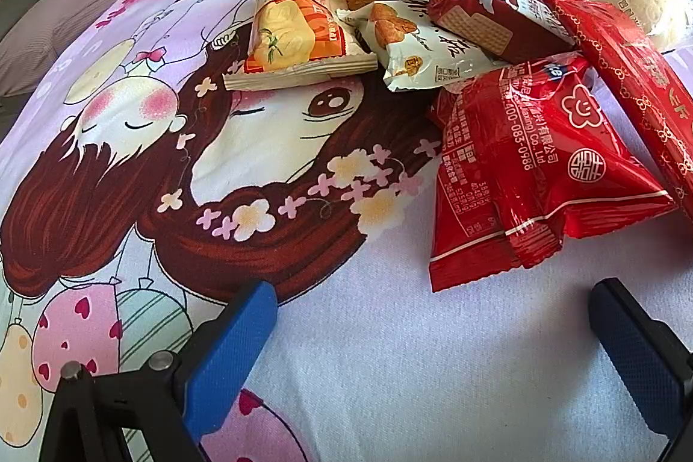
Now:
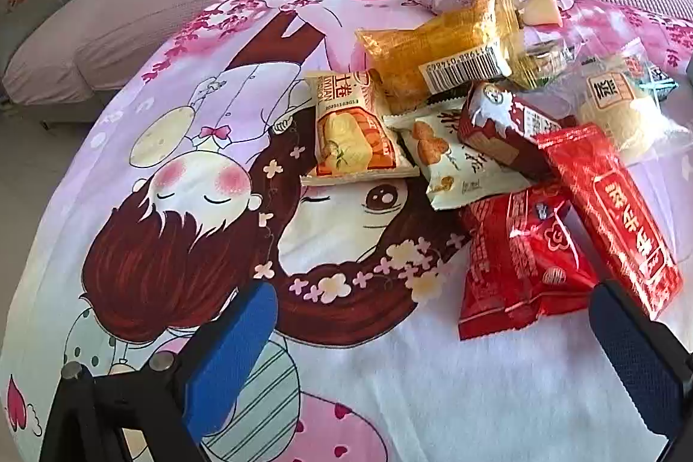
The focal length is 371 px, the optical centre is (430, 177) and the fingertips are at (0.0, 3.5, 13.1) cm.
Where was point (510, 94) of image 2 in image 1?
out of view
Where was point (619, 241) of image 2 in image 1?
[671, 126]
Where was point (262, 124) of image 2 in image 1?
[201, 41]
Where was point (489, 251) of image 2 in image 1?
[474, 130]
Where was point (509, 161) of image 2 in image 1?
[500, 48]
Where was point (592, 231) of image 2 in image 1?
[631, 107]
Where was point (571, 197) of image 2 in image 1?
[595, 59]
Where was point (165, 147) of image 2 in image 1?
[99, 79]
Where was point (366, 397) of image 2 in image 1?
[285, 384]
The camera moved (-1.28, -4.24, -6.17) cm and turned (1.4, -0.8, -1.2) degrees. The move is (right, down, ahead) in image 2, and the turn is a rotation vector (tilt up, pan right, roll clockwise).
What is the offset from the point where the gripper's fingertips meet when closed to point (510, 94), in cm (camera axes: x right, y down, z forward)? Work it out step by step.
Same point in image 1: out of view, so can't triangulate
Depth ≈ 22.4 cm
Right of the camera ≈ 5.0 cm
Down from the camera ≈ -5.1 cm
From the fingertips = (right, down, depth) − fingertips = (5.0, -5.1, 22.4) − (0.0, 3.5, 13.1) = (5.0, -8.6, 9.3) cm
If I closed now, would that point be between the fingertips? no
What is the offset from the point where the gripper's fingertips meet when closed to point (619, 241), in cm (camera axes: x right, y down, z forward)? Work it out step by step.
Same point in image 1: (671, 126)
Lens distortion: too large to triangulate
Depth ≈ 15.8 cm
Right of the camera ≈ 9.0 cm
Down from the camera ≈ 3.1 cm
From the fingertips = (right, down, depth) − fingertips = (9.0, 3.1, 15.8) − (0.0, 3.5, 13.1) = (9.0, -0.4, 2.7) cm
If I closed now, would that point be between the fingertips? no
